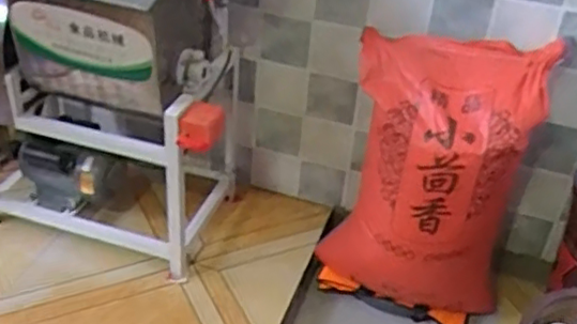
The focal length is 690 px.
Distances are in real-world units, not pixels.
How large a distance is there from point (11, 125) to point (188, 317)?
62.0 cm

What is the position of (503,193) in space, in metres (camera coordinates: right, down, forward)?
(0.515, 0.074, 1.676)

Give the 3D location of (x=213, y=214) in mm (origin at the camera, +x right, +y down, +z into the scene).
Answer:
(-209, 146, 1933)

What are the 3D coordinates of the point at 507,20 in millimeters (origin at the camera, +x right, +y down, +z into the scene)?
(541, -348, 1726)

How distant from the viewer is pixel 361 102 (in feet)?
6.23

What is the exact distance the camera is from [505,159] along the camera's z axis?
1.55 m

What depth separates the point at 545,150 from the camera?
1887 mm

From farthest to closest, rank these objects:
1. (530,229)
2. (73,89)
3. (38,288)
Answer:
(530,229) → (38,288) → (73,89)

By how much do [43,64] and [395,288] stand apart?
99.0cm

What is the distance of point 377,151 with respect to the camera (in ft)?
5.42

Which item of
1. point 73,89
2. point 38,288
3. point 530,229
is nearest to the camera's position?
point 73,89

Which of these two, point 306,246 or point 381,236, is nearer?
point 381,236

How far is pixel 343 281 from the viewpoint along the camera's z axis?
1837mm

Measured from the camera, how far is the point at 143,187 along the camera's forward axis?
1.83 m

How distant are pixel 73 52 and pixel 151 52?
0.553ft

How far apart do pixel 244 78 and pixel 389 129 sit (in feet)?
1.89

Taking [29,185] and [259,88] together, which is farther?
[259,88]

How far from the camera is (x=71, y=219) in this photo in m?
1.76

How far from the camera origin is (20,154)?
1.70 meters

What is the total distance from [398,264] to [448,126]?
14.29 inches

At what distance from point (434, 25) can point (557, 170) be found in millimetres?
545

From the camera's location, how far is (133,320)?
1.65 meters
